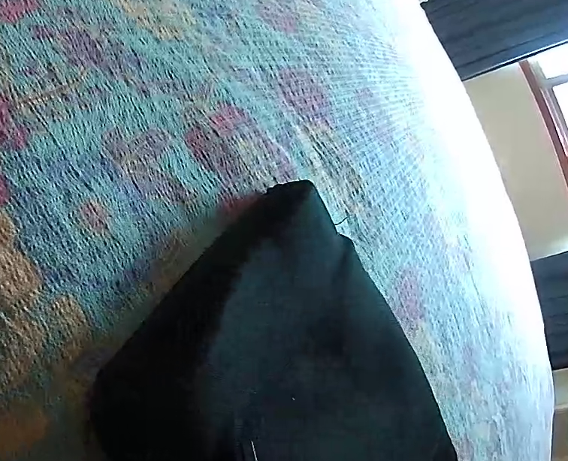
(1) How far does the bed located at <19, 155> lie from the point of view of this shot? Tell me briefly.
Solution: That's 0.1 metres.
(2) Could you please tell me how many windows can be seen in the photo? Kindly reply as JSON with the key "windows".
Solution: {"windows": 1}
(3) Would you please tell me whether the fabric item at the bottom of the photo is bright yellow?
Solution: No, the fabric item at the bottom of the photo is black.
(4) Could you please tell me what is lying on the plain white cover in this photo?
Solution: The cover is actually multicoloured and patterned rather than plain white, and a dark fabric item is lying on it.
